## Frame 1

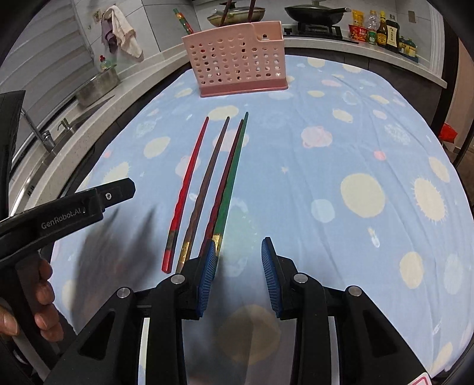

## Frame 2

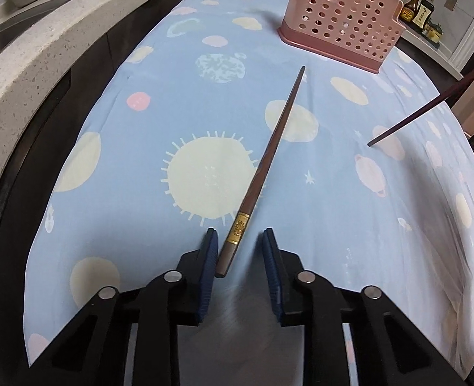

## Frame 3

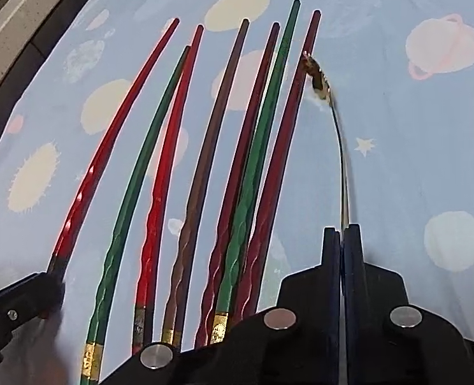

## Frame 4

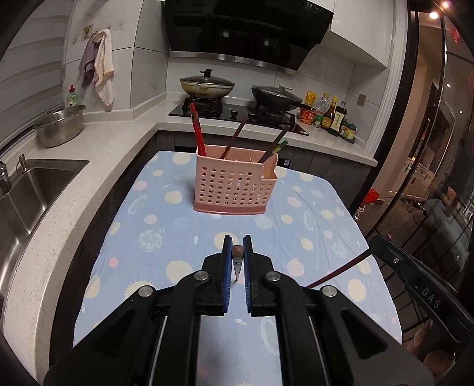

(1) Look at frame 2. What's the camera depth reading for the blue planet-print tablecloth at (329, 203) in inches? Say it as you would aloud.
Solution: Six inches
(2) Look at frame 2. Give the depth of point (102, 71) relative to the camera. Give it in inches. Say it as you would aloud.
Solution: Nine inches
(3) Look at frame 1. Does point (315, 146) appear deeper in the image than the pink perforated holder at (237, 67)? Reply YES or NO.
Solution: NO
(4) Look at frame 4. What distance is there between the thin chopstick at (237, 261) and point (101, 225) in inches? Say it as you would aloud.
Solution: Seventeen inches
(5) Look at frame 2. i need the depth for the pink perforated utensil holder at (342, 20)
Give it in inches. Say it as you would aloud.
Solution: Eight inches
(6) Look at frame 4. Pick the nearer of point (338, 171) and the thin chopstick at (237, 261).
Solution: The thin chopstick at (237, 261)
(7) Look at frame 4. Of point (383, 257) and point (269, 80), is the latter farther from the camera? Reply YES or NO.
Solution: YES
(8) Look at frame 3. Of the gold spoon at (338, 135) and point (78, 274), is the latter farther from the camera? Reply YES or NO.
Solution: YES
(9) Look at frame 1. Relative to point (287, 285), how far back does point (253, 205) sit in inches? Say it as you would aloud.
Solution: Four inches
